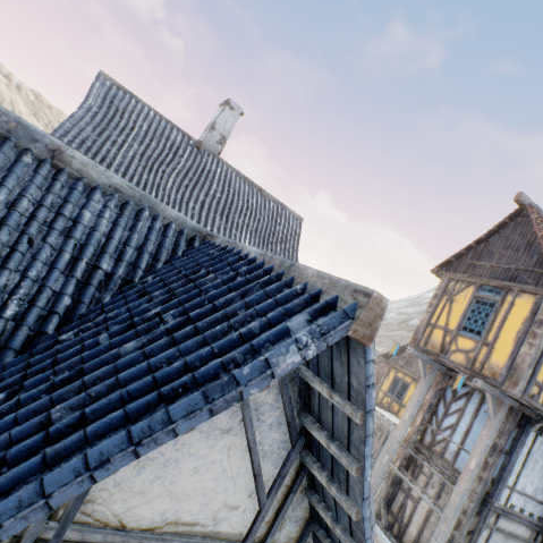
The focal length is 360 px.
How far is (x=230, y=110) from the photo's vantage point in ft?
48.8

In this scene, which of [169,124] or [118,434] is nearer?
[118,434]

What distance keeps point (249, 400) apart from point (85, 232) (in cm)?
243

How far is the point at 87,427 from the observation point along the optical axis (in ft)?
6.18

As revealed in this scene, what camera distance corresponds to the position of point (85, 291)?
3.55m

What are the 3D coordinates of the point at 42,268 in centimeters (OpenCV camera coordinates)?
(-217, -4, 338)

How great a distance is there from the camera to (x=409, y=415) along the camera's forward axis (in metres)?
13.5

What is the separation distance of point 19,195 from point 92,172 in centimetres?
81

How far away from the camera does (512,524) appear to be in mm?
11488

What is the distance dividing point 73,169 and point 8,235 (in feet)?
3.52

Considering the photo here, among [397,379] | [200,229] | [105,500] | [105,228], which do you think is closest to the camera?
[105,500]

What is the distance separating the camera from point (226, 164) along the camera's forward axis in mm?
15014

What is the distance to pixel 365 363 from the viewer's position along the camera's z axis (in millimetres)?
2410

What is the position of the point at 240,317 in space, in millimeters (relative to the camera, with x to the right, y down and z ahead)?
(-221, 316, 2564)

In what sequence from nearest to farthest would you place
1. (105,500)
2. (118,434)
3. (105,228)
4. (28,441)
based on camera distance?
1. (118,434)
2. (28,441)
3. (105,500)
4. (105,228)

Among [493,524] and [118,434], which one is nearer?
[118,434]

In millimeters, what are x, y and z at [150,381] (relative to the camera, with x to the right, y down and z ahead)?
(-713, 634, 2145)

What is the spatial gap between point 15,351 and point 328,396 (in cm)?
260

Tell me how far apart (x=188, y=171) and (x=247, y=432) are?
11.9m

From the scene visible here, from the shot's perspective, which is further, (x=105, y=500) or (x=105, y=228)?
(x=105, y=228)

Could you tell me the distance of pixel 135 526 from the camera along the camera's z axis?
9.24 feet

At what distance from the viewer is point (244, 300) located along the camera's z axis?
2.77 m

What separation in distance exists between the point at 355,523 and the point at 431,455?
12.0 meters
